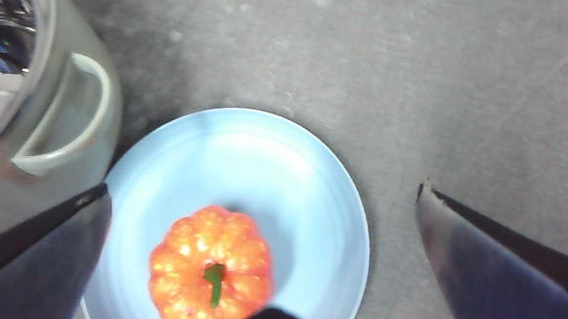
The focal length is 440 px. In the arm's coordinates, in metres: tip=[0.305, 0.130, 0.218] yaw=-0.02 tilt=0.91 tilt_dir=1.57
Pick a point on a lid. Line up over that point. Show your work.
Lid: pixel (0, 27)
Spot straight below the gripper: (266, 282)
Gap right in the image ≈ -0.215 m
Gap up in the image ≈ 0.189 m
Image right, in the arm's axes = (cos(yaw), sin(yaw)) = (cos(-0.02), sin(-0.02)) = (1.000, -0.020)
Image up, in the arm's axes = (-sin(yaw), cos(yaw)) = (0.020, 1.000)
Move = gap right × image right + gap up × image up = -0.215 × (1.000, -0.020) + 0.189 × (0.020, 1.000) = (-0.211, 0.193) m
Target = tip + move = (0.305, 0.130) + (-0.211, 0.193) = (0.094, 0.323) m
Length of the move = √((-0.211)² + 0.193²) = 0.286 m
Already lined up (within 0.02 m)? 0.286 ≥ 0.02, so no
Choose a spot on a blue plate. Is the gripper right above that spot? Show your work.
Blue plate: pixel (248, 161)
Spot straight below the gripper: (266, 282)
Gap right in the image ≈ -0.015 m
Gap up in the image ≈ 0.098 m
Image right, in the arm's axes = (cos(yaw), sin(yaw)) = (cos(-0.02), sin(-0.02)) = (1.000, -0.020)
Image up, in the arm's axes = (-sin(yaw), cos(yaw)) = (0.020, 1.000)
Move = gap right × image right + gap up × image up = -0.015 × (1.000, -0.020) + 0.098 × (0.020, 1.000) = (-0.013, 0.098) m
Target = tip + move = (0.305, 0.130) + (-0.013, 0.098) = (0.292, 0.228) m
Length of the move = √((-0.013)² + 0.098²) = 0.099 m
Lined up (within 0.02 m)? 0.099 ≥ 0.02, so no
